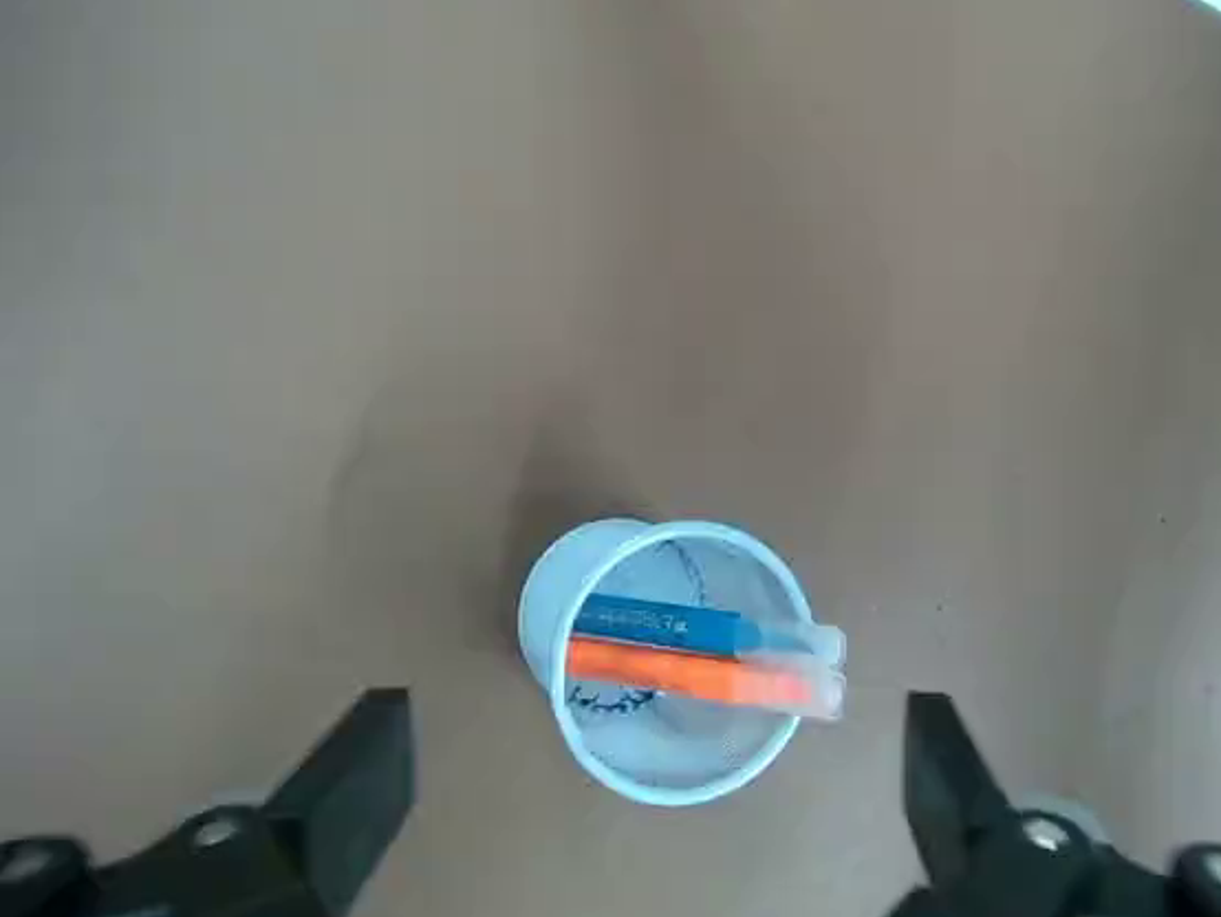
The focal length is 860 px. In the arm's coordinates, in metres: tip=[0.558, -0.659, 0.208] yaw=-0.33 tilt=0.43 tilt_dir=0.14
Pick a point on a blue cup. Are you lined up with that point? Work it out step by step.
Blue cup: at (554, 613)
Going straight down, the gripper lands at: (548, 617)
Error right in the picture ≈ 0.004 m
Error up in the picture ≈ -0.001 m
Picture right, in the arm's axes = (cos(yaw), sin(yaw)) = (cos(-0.33), sin(-0.33)) = (0.946, -0.324)
Picture up, in the arm's axes = (-sin(yaw), cos(yaw)) = (0.324, 0.946)
Move = error right × picture right + error up × picture up = 0.004 × (0.946, -0.324) + (-0.001) × (0.324, 0.946) = (0.003, -0.002) m
Target = tip + move = (0.558, -0.659) + (0.003, -0.002) = (0.561, -0.661) m
Length of the move = √(0.003² + (-0.002)²) = 0.004 m
Lined up (within 0.02 m)? 0.004 < 0.02, so yes
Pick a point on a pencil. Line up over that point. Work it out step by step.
Pencil: at (686, 675)
Going straight down, the gripper lands at: (548, 617)
Error right in the picture ≈ 0.044 m
Error up in the picture ≈ -0.020 m
Picture right, in the arm's axes = (cos(yaw), sin(yaw)) = (cos(-0.33), sin(-0.33)) = (0.946, -0.324)
Picture up, in the arm's axes = (-sin(yaw), cos(yaw)) = (0.324, 0.946)
Move = error right × picture right + error up × picture up = 0.044 × (0.946, -0.324) + (-0.020) × (0.324, 0.946) = (0.035, -0.033) m
Target = tip + move = (0.558, -0.659) + (0.035, -0.033) = (0.593, -0.692) m
Length of the move = √(0.035² + (-0.033)²) = 0.048 m
Lined up to begin with (within 0.02 m)? 0.048 ≥ 0.02, so no
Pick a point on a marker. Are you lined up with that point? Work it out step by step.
Marker: at (662, 622)
Going straight down, the gripper lands at: (548, 617)
Error right in the picture ≈ 0.042 m
Error up in the picture ≈ -0.007 m
Picture right, in the arm's axes = (cos(yaw), sin(yaw)) = (cos(-0.33), sin(-0.33)) = (0.946, -0.324)
Picture up, in the arm's axes = (-sin(yaw), cos(yaw)) = (0.324, 0.946)
Move = error right × picture right + error up × picture up = 0.042 × (0.946, -0.324) + (-0.007) × (0.324, 0.946) = (0.037, -0.020) m
Target = tip + move = (0.558, -0.659) + (0.037, -0.020) = (0.595, -0.679) m
Length of the move = √(0.037² + (-0.020)²) = 0.042 m
Lined up (within 0.02 m)? 0.042 ≥ 0.02, so no
